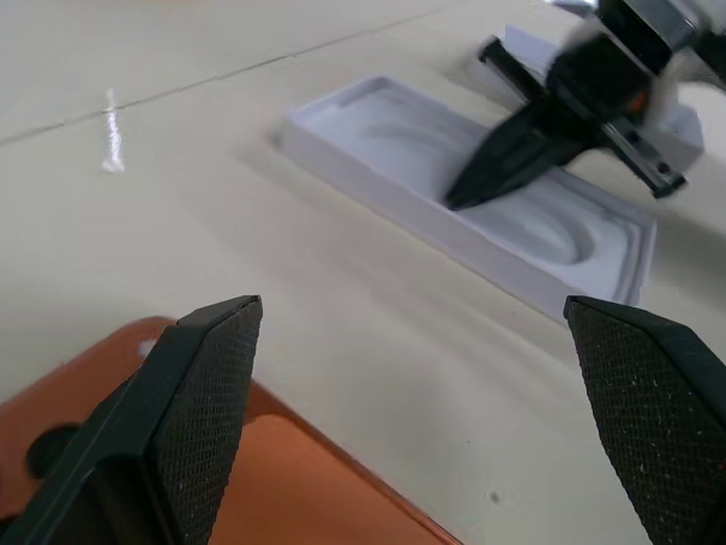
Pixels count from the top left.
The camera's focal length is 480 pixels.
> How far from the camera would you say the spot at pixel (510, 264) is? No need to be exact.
About 22 centimetres.
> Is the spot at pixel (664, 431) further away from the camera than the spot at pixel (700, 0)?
No.
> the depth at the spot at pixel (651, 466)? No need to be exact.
About 7 centimetres.
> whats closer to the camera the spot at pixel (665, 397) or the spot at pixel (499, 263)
The spot at pixel (665, 397).
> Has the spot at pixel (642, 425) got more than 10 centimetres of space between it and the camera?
No.
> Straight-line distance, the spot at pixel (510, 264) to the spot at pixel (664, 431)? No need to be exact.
About 15 centimetres.
